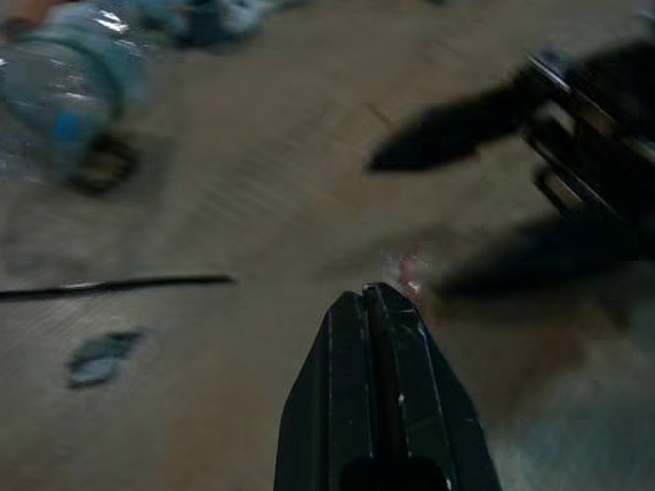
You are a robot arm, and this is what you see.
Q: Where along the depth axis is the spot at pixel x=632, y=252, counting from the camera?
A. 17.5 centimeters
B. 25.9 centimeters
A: A
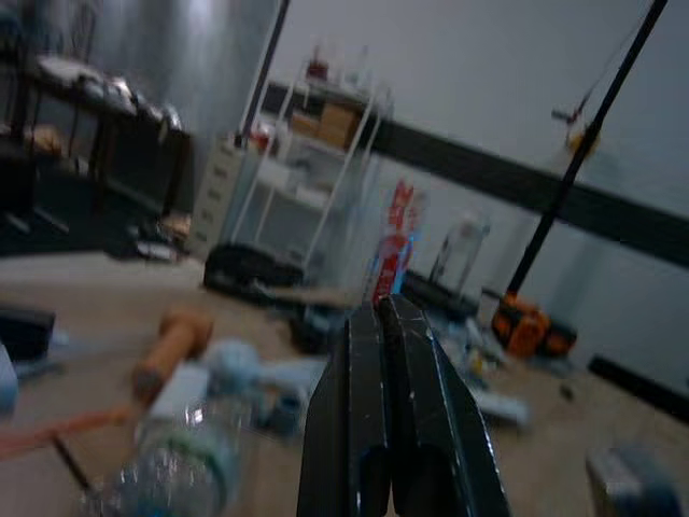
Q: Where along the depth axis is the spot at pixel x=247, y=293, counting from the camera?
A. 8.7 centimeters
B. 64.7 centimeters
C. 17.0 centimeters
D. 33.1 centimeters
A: B
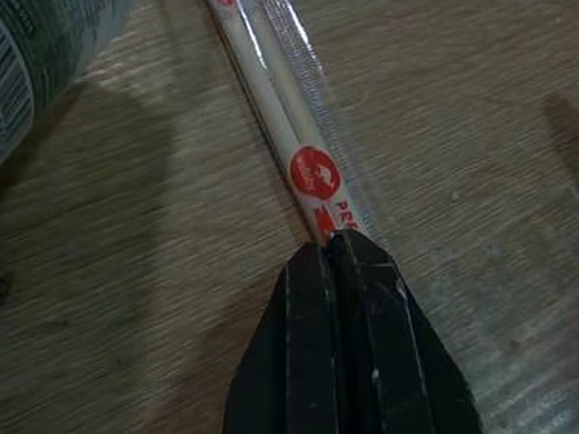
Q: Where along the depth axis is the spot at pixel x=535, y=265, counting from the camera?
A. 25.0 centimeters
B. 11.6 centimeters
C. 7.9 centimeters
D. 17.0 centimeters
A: B
